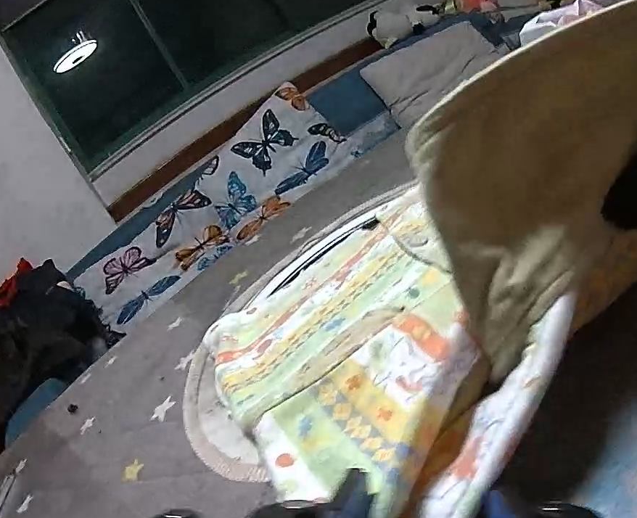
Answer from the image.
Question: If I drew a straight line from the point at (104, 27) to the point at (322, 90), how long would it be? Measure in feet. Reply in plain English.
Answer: Best guess: 4.5 ft.

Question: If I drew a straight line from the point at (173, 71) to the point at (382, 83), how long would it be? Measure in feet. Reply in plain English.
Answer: Best guess: 4.0 ft.

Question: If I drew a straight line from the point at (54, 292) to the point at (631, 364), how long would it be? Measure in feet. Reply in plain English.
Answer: Best guess: 6.3 ft.

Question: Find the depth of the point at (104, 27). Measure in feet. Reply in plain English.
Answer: Somewhere near 8.4 ft.

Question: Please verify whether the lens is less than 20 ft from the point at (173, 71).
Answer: Yes

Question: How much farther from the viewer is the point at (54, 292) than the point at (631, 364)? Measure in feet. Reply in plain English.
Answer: 5.3 ft.

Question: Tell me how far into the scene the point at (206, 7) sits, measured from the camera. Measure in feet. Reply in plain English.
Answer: 9.0 ft or so.

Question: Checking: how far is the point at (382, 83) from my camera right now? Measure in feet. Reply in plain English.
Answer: Roughly 7.1 ft from the viewpoint.

